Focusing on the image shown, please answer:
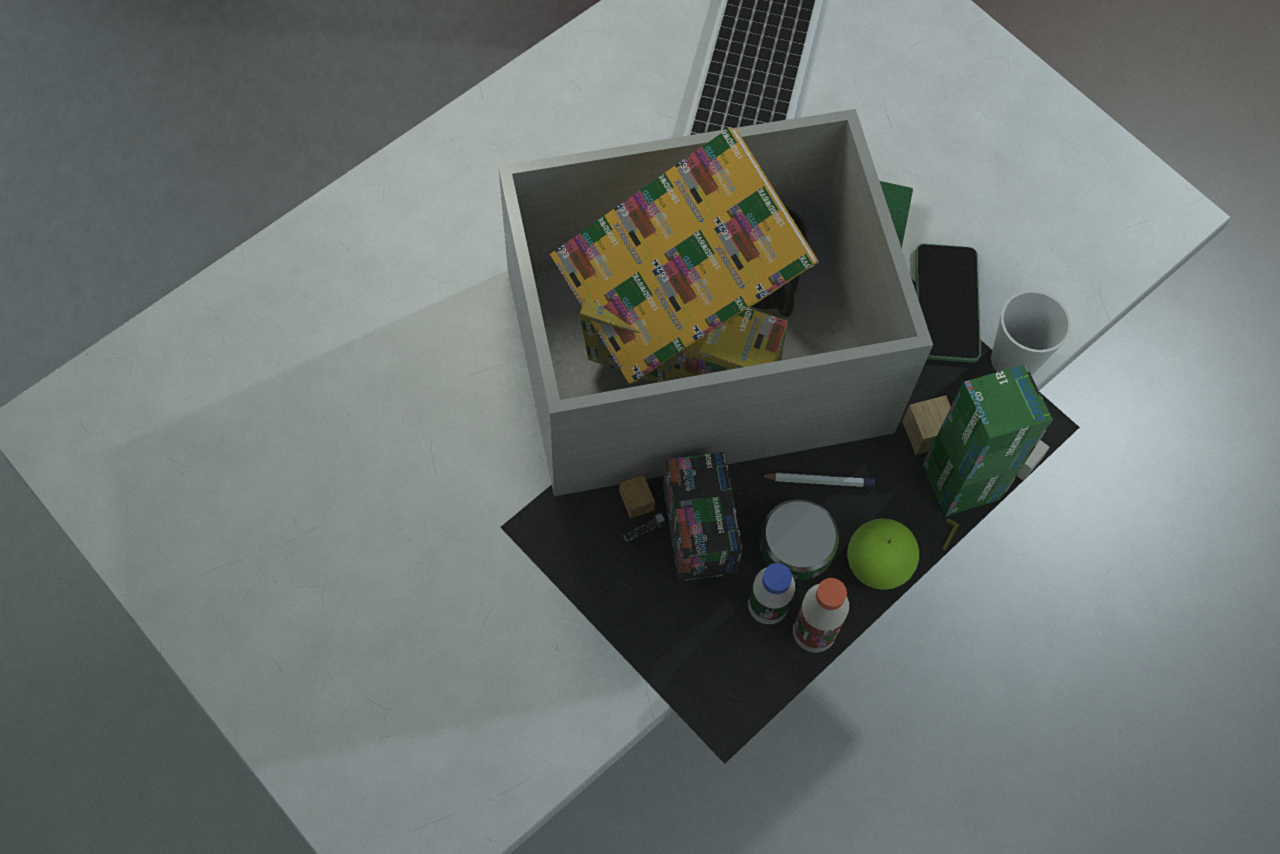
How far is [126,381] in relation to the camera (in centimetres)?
179.3

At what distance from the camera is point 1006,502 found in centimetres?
252.6

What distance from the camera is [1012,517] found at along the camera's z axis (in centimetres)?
251.6

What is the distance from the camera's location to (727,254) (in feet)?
5.24

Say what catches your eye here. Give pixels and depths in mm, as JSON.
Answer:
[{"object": "book", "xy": [685, 254], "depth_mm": 1611}, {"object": "bottle", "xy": [821, 615], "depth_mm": 1590}]

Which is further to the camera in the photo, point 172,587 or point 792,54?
point 792,54

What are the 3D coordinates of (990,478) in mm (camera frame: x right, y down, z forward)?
(379, 56, 1681)

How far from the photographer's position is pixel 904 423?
1.80 m

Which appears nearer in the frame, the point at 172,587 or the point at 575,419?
the point at 575,419

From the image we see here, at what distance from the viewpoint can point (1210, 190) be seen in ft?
9.16

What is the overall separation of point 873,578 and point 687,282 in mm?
376

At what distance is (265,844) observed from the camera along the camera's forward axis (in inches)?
89.11

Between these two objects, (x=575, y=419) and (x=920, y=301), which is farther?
(x=920, y=301)

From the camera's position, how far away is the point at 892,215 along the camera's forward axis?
1879mm

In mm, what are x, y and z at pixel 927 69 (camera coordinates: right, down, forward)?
(373, -464, 2016)

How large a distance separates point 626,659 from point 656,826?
706 mm

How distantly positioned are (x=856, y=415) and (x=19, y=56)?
6.183 feet

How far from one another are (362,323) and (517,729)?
522mm
